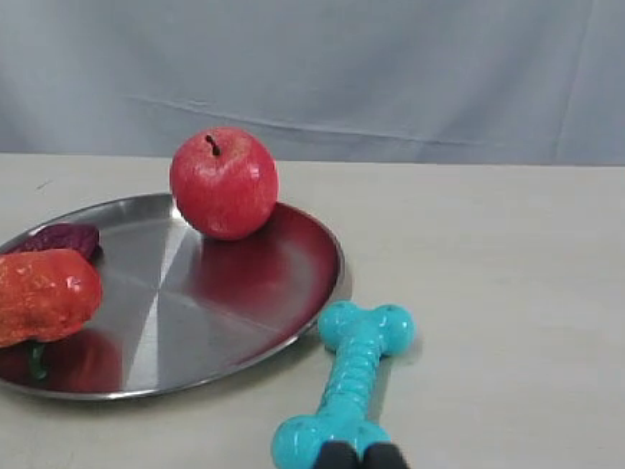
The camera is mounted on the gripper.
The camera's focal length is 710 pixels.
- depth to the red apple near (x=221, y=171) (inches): 20.2
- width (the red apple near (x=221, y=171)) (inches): 3.2
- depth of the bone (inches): 16.2
